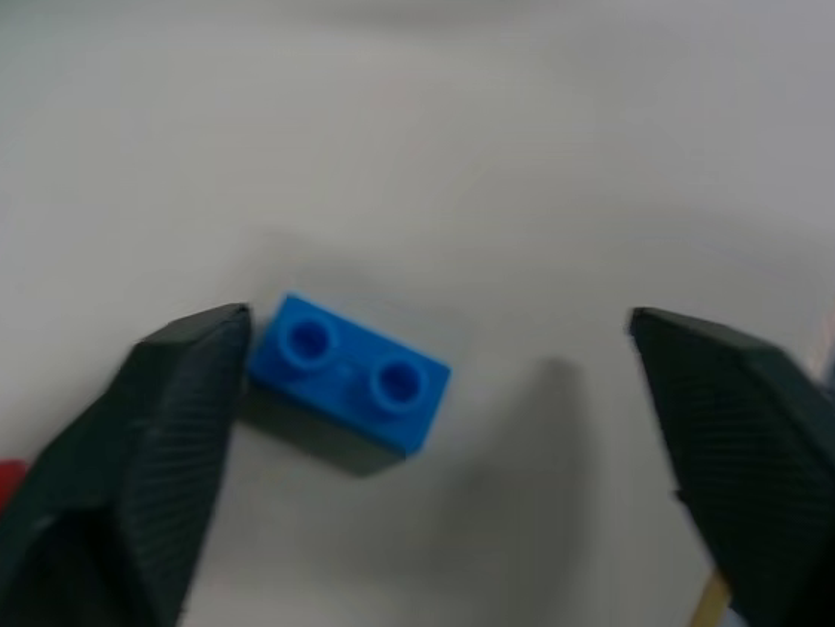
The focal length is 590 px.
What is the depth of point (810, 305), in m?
0.119
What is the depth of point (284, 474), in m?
0.097
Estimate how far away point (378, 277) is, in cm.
11.1
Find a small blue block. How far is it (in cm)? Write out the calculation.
Location: (321, 360)
Endpoints: (264, 333), (434, 415)
Span in pixels = √((434 − 264)² + (415 − 333)²) = 189 px
Actual span ≈ 3.1 cm
Distance from the camera = focal length × actual span / span in pixels = 590 × 3.1 / 189 = 9.7 cm
